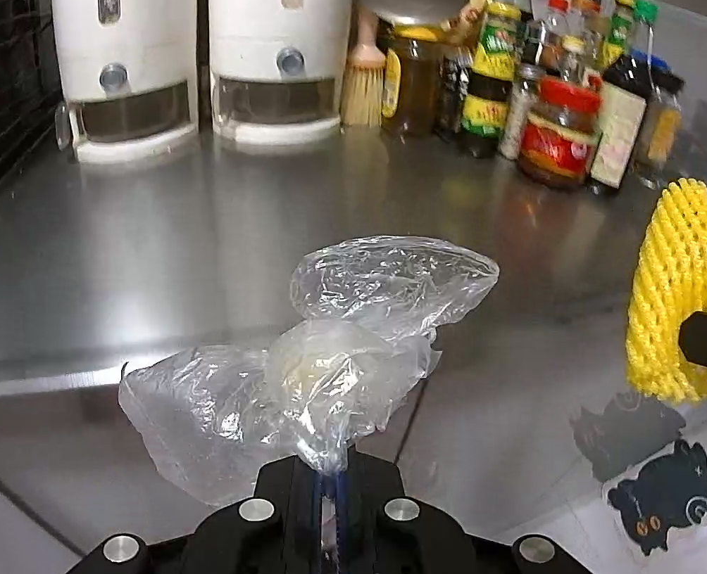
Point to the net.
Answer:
(682, 300)

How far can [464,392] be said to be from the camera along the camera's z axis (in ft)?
1.097

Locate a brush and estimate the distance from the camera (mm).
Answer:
(365, 81), 479 mm

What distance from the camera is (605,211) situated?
411mm

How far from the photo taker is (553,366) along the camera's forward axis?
1.110 ft

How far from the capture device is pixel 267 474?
0.300 feet

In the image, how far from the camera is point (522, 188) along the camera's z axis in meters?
0.419

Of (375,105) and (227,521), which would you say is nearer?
(227,521)

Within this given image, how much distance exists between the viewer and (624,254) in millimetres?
340

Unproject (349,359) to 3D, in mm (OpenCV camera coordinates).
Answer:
(-1, 19, 111)

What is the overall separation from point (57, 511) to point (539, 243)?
49.4 cm

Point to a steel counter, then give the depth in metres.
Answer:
(189, 243), 0.280 metres

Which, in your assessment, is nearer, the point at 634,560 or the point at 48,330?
the point at 48,330

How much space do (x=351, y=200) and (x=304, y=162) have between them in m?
0.087

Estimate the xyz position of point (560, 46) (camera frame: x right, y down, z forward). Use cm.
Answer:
(29.4, -34.4, 49.4)

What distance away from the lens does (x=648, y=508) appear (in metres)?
0.898

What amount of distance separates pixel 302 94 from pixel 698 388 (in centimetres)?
43.4

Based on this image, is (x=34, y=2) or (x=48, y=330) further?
(x=34, y=2)

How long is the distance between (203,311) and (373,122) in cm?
37.3

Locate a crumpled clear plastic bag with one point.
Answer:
(330, 349)

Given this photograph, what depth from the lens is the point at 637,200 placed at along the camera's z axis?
18.13 inches
